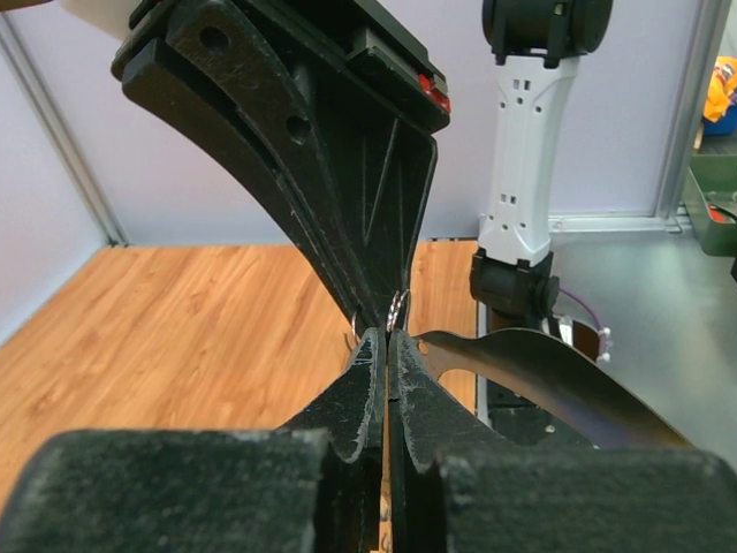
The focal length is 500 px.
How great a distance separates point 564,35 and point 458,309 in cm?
38.3

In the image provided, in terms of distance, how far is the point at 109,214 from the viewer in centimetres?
99.4

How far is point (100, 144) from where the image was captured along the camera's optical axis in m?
0.908

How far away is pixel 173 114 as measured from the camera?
156 mm

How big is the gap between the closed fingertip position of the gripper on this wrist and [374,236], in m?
0.042

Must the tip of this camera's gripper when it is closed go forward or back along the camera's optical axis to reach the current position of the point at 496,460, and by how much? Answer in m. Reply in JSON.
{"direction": "back", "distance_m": 0.116}

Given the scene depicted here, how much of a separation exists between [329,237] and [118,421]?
0.566m

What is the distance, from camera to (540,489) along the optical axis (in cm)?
3.1

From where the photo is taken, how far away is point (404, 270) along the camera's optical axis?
0.606 ft

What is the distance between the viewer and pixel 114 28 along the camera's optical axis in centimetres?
16.3

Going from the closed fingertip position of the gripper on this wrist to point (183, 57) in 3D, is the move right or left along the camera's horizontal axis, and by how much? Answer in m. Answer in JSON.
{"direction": "left", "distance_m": 0.059}

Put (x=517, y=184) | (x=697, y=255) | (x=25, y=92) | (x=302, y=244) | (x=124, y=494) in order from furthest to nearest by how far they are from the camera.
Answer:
1. (x=25, y=92)
2. (x=697, y=255)
3. (x=517, y=184)
4. (x=302, y=244)
5. (x=124, y=494)

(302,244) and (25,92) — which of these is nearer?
(302,244)

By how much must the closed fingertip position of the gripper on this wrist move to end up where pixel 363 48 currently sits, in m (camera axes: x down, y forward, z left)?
(-0.091, 0.009, 0.007)

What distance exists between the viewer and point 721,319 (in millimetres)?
593

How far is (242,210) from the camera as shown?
942mm

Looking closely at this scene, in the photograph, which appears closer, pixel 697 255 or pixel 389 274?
pixel 389 274

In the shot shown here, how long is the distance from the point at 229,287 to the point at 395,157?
0.665 metres

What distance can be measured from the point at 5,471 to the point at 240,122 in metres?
0.624

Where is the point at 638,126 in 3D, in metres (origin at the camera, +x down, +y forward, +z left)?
(-0.222, 0.714, -0.398)

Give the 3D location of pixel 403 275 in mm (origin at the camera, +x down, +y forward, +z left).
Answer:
(0, 183, -13)

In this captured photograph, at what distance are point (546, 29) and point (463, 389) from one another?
1.240 feet

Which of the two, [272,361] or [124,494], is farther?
[272,361]

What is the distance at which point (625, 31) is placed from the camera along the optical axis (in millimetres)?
643

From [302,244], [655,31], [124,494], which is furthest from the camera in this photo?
[655,31]

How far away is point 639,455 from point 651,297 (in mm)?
706

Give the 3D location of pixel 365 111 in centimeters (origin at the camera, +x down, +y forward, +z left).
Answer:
(-5.7, 17.1, 0.1)
